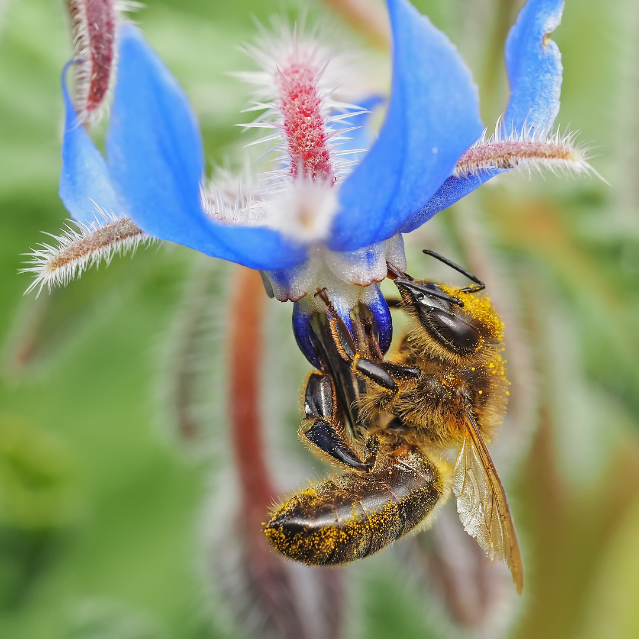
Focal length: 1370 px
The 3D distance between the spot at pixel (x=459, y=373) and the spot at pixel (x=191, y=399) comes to 0.9 in.
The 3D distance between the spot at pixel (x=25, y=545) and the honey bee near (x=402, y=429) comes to 1.5 in.
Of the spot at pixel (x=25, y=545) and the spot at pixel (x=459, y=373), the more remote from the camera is the spot at pixel (x=25, y=545).
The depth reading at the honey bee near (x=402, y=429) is 2.3 in.
